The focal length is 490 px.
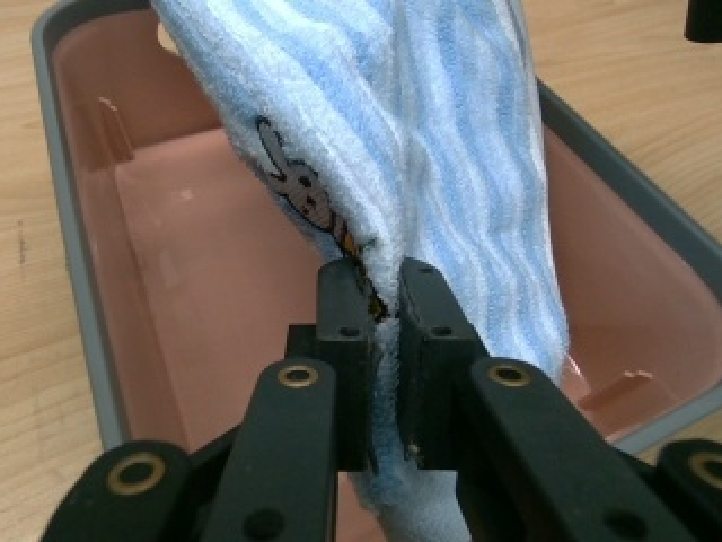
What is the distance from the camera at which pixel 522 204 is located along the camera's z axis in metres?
0.166

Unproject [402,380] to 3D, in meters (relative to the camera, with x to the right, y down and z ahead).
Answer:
(0.008, 0.020, 0.091)

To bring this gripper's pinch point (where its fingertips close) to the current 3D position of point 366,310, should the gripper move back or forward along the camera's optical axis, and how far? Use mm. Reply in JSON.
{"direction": "back", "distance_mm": 27}

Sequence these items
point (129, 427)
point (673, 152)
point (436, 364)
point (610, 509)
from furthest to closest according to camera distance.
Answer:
point (673, 152)
point (129, 427)
point (436, 364)
point (610, 509)

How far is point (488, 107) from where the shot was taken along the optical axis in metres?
0.161

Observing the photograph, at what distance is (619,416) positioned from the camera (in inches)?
7.86

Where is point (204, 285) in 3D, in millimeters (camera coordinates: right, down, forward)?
(-78, 7, 237)

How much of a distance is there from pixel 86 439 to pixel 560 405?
19.3cm

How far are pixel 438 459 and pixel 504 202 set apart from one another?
0.331 feet

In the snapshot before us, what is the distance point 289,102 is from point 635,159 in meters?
0.312

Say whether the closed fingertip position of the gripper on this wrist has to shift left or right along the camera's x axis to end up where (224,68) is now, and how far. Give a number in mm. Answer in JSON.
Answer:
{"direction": "left", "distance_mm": 28}

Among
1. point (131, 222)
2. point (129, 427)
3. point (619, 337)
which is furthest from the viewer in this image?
point (131, 222)

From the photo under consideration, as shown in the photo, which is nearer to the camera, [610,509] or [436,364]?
[610,509]

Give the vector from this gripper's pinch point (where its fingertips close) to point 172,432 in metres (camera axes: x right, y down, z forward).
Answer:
(-0.073, 0.054, 0.067)

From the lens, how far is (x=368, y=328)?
0.083 meters

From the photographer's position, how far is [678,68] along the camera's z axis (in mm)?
409

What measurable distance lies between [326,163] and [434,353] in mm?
42

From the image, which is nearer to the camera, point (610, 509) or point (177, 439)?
point (610, 509)

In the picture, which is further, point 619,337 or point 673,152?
point 673,152

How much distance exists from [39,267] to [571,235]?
25.3 centimetres

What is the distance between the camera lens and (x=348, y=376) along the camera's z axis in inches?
3.11

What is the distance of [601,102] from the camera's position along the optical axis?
369mm

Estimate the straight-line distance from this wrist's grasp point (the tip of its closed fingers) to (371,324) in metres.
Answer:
0.025

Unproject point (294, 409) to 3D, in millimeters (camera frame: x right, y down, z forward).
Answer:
(-9, 18, 64)

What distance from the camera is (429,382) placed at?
81 millimetres

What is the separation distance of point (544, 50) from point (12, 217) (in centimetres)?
39.7

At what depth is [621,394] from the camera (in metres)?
0.207
